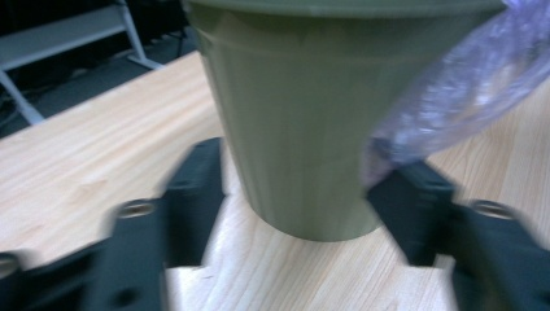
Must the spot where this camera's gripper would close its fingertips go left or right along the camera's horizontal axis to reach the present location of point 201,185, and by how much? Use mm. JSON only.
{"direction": "left", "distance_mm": 30}

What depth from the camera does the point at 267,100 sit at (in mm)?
145

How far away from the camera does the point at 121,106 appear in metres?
0.41

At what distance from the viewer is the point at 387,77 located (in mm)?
109

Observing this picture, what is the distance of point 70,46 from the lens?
1.62m

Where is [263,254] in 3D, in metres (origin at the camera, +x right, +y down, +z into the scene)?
(-0.009, 0.082, 0.233)

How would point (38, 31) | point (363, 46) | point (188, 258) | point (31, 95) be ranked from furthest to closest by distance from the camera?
point (31, 95) > point (38, 31) > point (363, 46) > point (188, 258)

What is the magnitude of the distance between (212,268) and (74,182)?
19.3cm

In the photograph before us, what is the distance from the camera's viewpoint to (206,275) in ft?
0.73

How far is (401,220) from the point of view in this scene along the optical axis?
81 millimetres

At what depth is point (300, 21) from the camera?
0.11 meters

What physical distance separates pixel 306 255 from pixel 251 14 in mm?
186

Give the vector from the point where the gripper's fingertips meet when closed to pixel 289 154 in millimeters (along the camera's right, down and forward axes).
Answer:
(-1, -2, 59)

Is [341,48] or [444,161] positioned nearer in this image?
[341,48]

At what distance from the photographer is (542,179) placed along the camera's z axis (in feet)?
0.93

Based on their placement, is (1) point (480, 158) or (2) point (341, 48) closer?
(2) point (341, 48)

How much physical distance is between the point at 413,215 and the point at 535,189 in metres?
0.30

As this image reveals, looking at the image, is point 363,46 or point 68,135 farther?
point 68,135

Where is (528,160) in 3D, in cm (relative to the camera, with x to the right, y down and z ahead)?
(27.6, 0.5, 30.4)

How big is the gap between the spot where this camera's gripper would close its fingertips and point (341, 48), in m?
0.05

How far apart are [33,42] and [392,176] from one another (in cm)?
205.0

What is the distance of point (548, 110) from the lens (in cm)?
36.5

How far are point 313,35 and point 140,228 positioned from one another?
92 millimetres

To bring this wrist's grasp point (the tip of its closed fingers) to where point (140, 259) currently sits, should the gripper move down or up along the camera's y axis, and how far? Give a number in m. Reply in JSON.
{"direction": "down", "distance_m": 0.019}

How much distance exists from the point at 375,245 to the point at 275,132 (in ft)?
0.47

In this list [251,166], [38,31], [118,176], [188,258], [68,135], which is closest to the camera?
[188,258]

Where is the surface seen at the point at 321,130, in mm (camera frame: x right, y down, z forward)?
(24, -14, 151)
